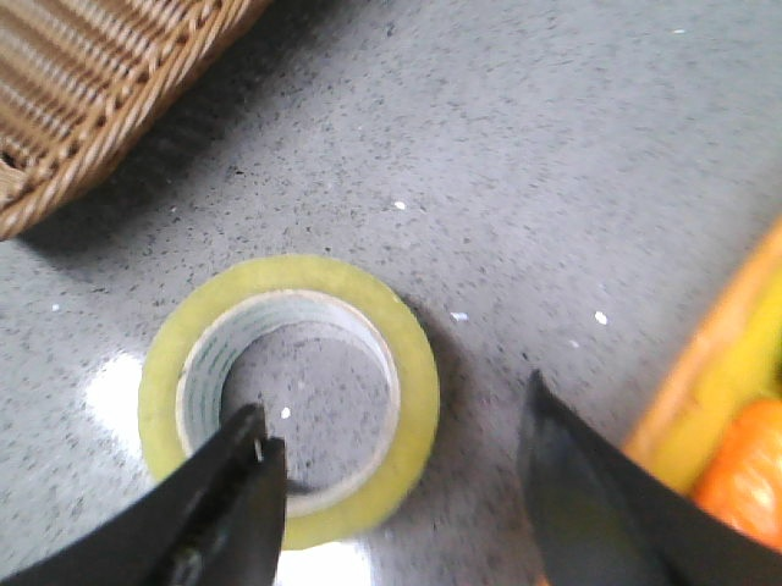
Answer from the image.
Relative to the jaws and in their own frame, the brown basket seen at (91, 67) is 5.3 inches to the left, 2.5 inches up and 7.2 inches forward.
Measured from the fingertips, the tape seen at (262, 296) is 5.1 inches away.
